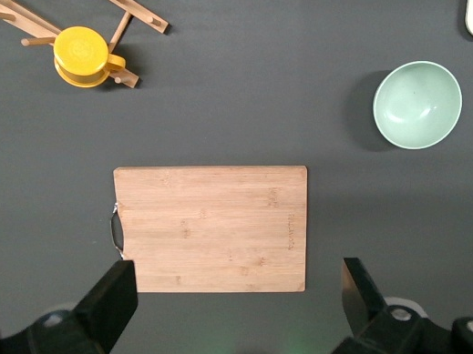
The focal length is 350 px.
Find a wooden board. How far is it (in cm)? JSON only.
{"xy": [208, 228], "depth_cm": 62.5}
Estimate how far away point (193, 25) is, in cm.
56.1
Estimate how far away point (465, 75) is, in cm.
57.7
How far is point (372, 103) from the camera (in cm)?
58.8
